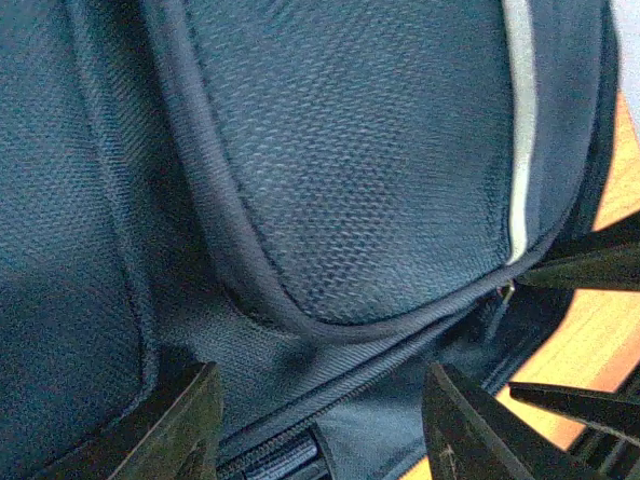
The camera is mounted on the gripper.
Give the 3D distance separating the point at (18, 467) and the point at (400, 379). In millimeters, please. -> 115 mm
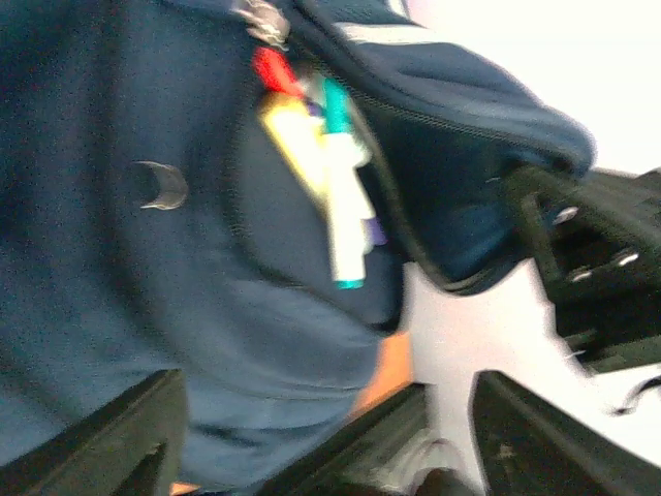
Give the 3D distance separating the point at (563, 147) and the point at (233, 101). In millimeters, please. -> 124 mm
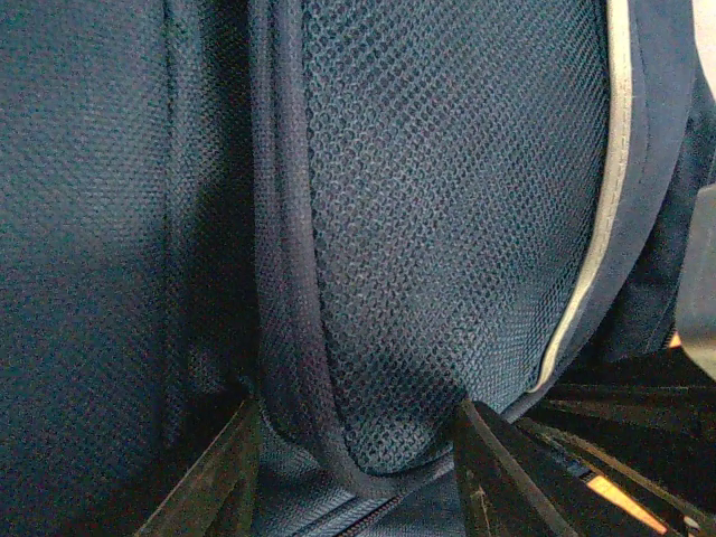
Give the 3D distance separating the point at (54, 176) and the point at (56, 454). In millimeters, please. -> 43 mm
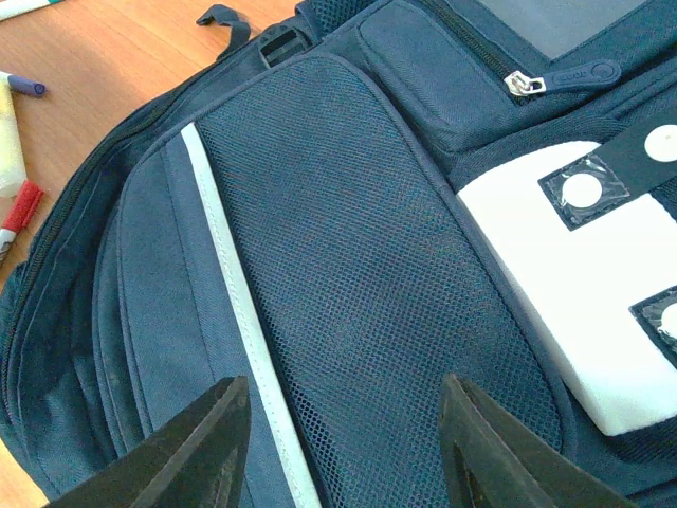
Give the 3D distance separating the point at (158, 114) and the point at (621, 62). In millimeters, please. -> 259 mm
